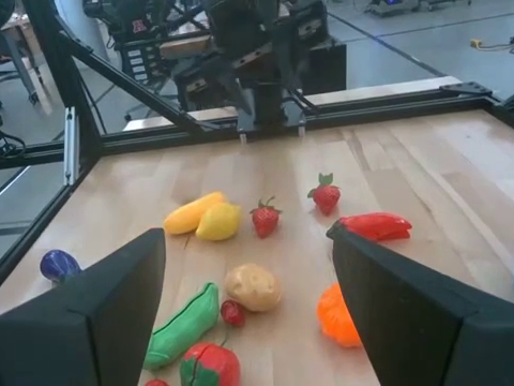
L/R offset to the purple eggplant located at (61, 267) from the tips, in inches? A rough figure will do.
left: 8
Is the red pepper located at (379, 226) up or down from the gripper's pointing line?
down
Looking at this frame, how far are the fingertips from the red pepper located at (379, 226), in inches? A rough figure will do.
12
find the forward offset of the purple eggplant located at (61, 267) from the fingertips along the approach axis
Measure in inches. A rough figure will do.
9
